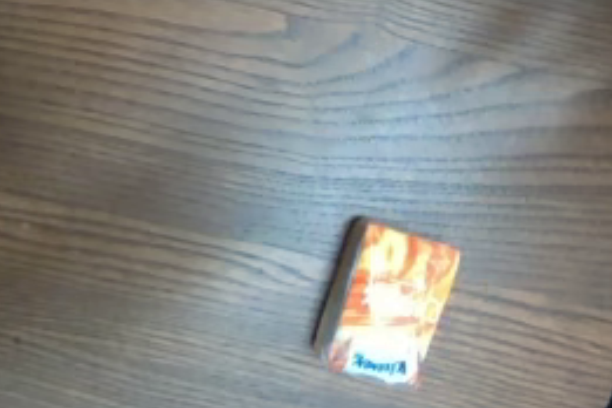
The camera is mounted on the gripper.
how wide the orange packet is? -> Close to 0.055 m.
